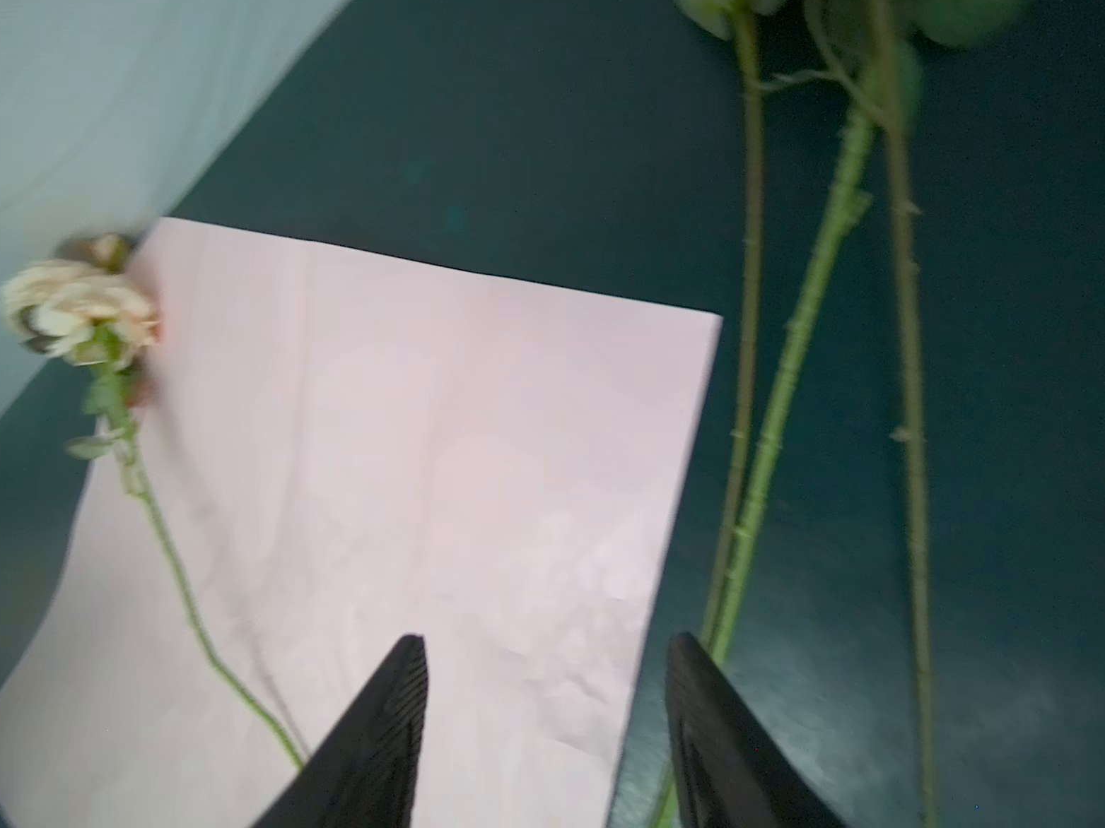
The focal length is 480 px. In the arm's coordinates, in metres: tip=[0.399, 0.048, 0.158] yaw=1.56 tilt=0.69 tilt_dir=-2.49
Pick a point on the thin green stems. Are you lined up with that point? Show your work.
Thin green stems: at (797, 348)
Where the gripper would land if lowered vertically: (670, 521)
Gap right in the picture ≈ 0.055 m
Gap up in the picture ≈ 0.074 m
Picture right, in the arm's axes = (cos(yaw), sin(yaw)) = (cos(1.56), sin(1.56)) = (0.011, 1.000)
Picture up, in the arm's axes = (-sin(yaw), cos(yaw)) = (-1.000, 0.011)
Move = gap right × picture right + gap up × picture up = 0.055 × (0.011, 1.000) + 0.074 × (-1.000, 0.011) = (-0.073, 0.056) m
New position = tip + move = (0.399, 0.048) + (-0.073, 0.056) = (0.326, 0.104) m
Distance to move = √((-0.073)² + 0.056²) = 0.092 m
Lined up (within 0.02 m)? 0.092 ≥ 0.02, so no
